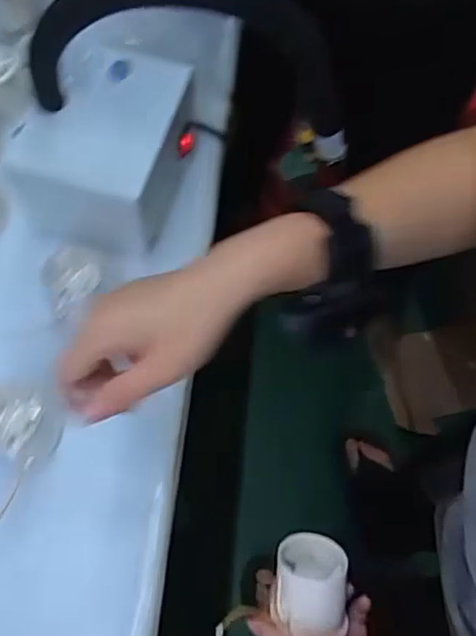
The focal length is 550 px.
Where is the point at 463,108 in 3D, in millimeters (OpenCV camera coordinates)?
(313, -302, 804)

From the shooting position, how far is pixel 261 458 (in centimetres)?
124.8

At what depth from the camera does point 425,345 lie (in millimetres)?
1361

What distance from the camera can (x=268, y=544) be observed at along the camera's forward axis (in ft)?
3.87

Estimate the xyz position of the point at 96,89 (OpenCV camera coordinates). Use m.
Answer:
(-0.138, -0.220, 0.502)

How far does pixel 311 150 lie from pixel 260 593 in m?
0.89

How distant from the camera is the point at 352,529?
1219mm

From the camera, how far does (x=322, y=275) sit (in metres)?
0.33

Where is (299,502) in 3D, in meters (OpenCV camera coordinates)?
(0.118, 0.378, 1.227)

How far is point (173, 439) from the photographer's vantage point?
1.560 ft

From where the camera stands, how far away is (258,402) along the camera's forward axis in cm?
127.4

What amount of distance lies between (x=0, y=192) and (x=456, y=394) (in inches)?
43.88

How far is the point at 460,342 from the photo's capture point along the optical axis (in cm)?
136.7

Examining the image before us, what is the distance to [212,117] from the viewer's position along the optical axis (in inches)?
25.10

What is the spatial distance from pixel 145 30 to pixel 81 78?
0.266ft

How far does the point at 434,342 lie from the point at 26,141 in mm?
1095
